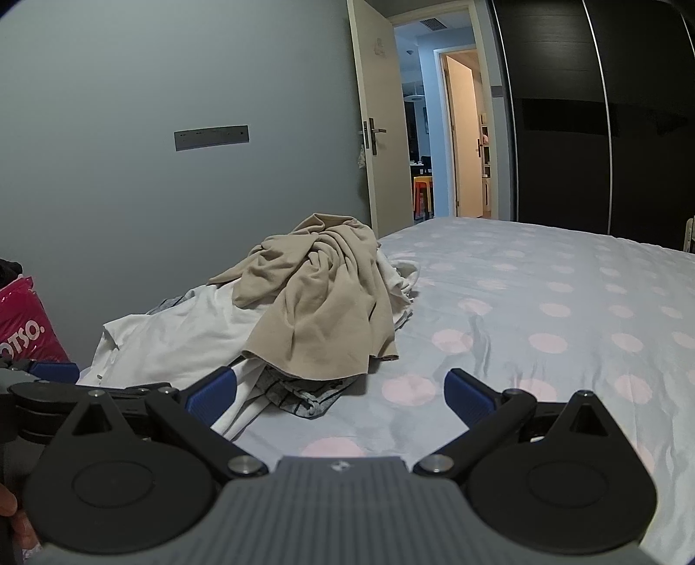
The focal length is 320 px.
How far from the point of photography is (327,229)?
599 mm

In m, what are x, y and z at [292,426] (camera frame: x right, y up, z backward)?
(-0.060, -0.168, -0.371)

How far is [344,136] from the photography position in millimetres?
2281

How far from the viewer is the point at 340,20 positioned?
200.2 centimetres

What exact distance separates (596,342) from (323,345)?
18.48 inches

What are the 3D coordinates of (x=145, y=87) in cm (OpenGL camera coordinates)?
(-97.8, 101.0, -115.5)

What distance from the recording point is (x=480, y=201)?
4.46 metres

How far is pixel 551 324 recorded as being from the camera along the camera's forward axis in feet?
1.67

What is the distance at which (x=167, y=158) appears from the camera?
4.460 feet

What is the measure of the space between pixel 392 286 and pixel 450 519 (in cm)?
54.5

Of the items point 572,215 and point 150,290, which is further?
point 572,215

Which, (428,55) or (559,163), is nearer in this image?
(559,163)

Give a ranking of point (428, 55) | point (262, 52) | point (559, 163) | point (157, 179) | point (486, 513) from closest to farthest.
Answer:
1. point (486, 513)
2. point (157, 179)
3. point (262, 52)
4. point (559, 163)
5. point (428, 55)

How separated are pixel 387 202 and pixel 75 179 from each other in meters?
2.24

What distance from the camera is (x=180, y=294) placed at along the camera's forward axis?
1.56 metres

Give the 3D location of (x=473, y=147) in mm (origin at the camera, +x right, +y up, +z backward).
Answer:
(1963, 2100, -4167)

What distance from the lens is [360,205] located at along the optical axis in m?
2.56

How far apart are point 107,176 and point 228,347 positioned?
4.357 ft

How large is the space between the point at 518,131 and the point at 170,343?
290.9 cm

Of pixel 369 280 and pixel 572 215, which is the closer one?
pixel 369 280

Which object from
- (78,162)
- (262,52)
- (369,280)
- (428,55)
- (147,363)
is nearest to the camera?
(147,363)

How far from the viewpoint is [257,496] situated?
1.79 inches

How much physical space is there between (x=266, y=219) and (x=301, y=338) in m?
1.61
